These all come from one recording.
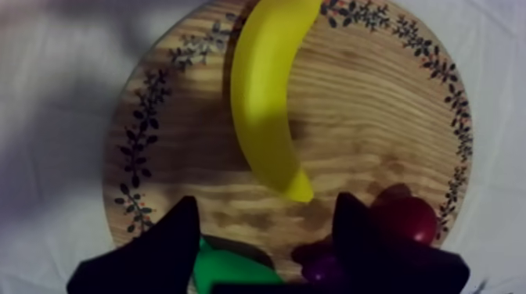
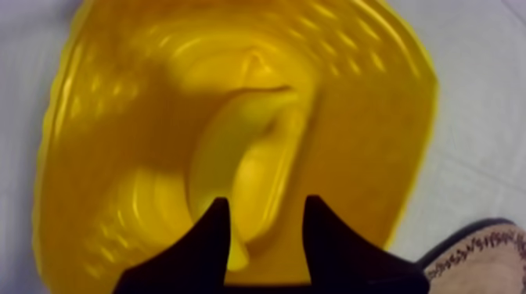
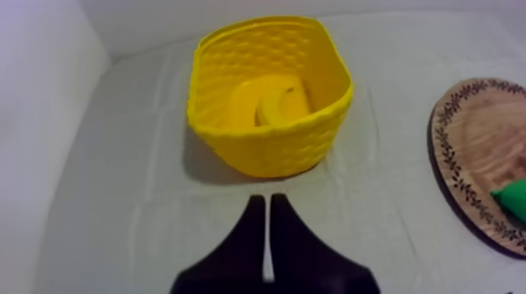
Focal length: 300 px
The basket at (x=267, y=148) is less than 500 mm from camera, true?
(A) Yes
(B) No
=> A
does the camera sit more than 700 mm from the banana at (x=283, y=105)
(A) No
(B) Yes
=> A
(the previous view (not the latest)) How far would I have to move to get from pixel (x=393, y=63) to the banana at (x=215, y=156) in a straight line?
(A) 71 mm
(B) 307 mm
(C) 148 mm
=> C
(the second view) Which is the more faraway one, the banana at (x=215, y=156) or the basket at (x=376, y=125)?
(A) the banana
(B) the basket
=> A
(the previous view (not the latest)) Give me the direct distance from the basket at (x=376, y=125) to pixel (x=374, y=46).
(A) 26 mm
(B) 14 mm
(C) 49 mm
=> C
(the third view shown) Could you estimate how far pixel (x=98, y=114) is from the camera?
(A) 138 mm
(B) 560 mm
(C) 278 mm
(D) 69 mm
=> B
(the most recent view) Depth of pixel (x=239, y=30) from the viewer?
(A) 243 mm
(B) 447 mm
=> B
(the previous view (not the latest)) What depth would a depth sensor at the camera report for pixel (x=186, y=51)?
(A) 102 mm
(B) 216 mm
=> B
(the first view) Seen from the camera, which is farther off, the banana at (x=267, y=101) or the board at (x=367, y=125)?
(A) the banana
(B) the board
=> B
